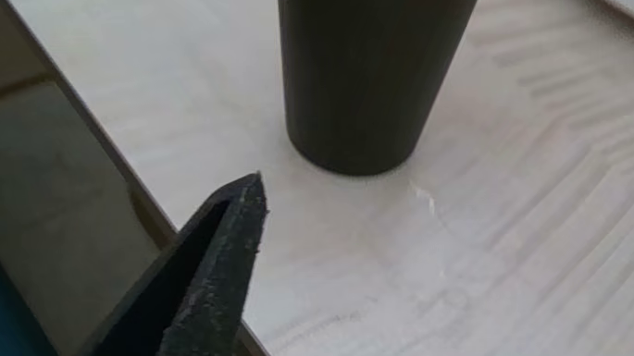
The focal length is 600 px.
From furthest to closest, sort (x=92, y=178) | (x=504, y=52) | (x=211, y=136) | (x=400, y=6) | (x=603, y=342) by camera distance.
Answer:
(x=92, y=178)
(x=504, y=52)
(x=211, y=136)
(x=603, y=342)
(x=400, y=6)

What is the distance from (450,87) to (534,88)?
5.1 cm

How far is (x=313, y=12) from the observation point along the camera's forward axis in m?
0.214

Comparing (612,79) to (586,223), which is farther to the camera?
(612,79)

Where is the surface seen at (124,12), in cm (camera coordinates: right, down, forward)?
(-10.3, -9.1, 35.6)

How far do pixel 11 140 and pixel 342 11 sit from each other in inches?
53.54

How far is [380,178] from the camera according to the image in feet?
0.938

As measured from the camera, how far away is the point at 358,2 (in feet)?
0.654

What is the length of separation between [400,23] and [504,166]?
12.3cm

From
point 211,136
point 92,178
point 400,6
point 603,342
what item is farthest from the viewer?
point 92,178

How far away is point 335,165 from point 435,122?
6.7cm

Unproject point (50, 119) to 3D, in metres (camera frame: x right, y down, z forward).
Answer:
(-0.579, -0.127, 1.444)

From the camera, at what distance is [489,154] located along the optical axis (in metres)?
0.300

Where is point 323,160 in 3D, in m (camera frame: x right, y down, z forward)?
(0.005, -0.008, 0.279)

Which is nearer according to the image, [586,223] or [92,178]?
[586,223]

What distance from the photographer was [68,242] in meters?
1.255

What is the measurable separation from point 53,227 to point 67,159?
0.564ft

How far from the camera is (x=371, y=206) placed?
0.275 m

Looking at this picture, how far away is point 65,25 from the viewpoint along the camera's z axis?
0.345 meters

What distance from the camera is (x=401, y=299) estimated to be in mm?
245

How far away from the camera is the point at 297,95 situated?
0.258m

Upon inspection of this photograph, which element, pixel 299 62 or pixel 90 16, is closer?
pixel 299 62

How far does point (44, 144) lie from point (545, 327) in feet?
4.421
